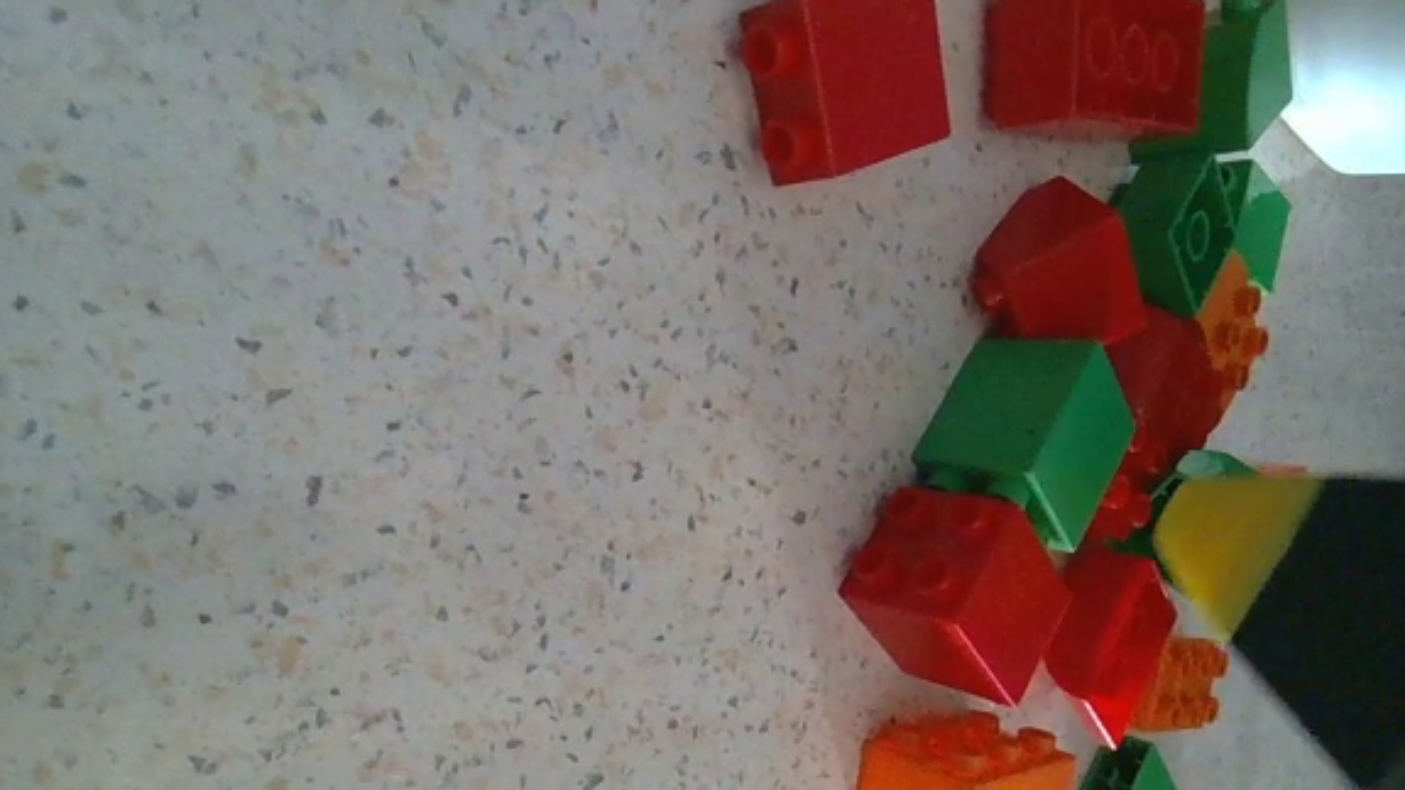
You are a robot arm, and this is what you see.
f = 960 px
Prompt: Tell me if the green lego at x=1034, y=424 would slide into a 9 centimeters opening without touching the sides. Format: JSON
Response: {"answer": true}

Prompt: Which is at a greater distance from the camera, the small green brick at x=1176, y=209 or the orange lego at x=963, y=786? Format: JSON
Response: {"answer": "small green brick"}

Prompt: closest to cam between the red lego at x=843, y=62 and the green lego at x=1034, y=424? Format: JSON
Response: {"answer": "red lego"}

